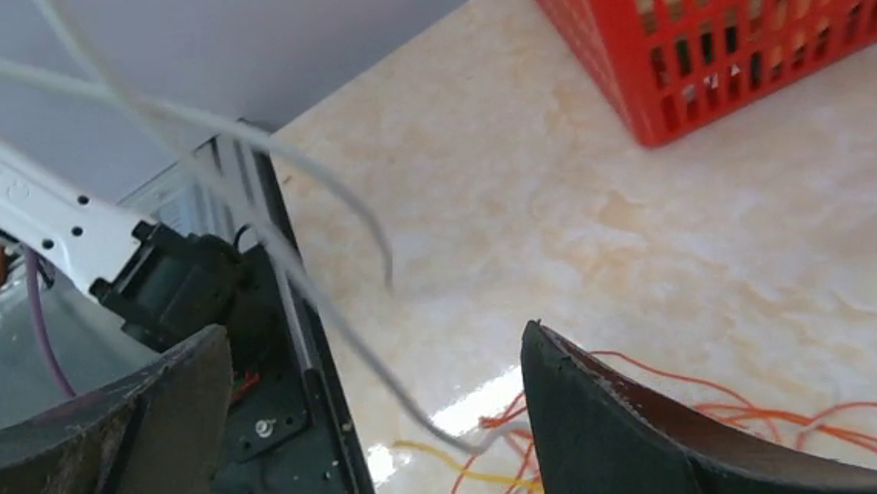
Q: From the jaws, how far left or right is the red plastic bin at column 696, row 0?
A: For the red plastic bin at column 696, row 0: 17.5 cm right.
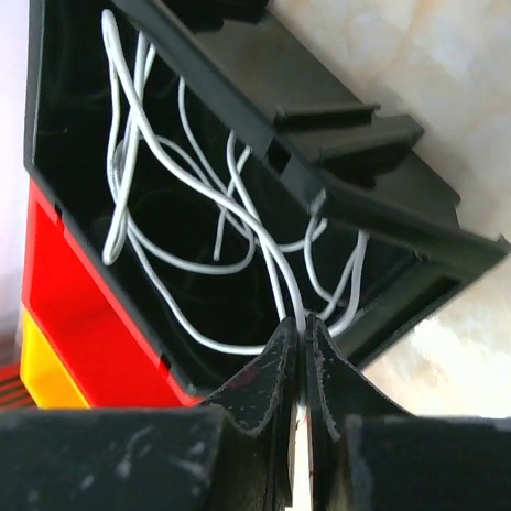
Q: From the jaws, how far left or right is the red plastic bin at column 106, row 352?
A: For the red plastic bin at column 106, row 352: 13.5 cm left.
